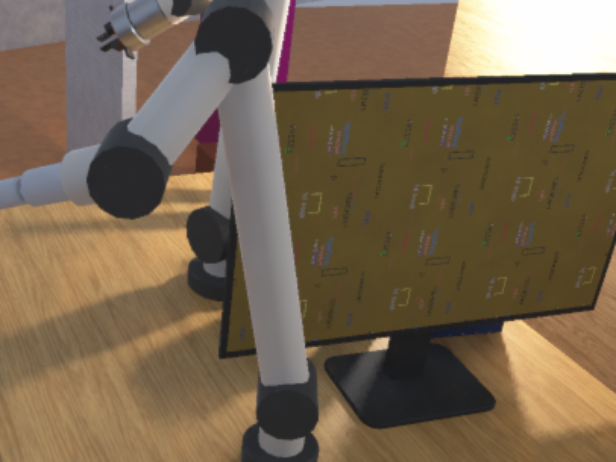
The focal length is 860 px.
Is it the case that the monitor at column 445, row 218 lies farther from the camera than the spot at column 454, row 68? No
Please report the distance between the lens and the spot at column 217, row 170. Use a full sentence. Measured from the camera, the spot at column 217, row 170 is 4.6 ft away.
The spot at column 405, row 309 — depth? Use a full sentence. The picture puts the spot at column 405, row 309 at a depth of 4.1 ft.
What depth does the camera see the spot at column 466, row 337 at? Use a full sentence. The camera is separated from the spot at column 466, row 337 by 4.8 ft.
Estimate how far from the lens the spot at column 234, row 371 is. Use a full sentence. The distance between the lens and the spot at column 234, row 371 is 4.3 ft.
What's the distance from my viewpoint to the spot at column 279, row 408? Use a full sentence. The distance between the lens and the spot at column 279, row 408 is 3.4 ft.
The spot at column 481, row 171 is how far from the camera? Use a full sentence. Seen from the camera, the spot at column 481, row 171 lies at a depth of 3.9 ft.
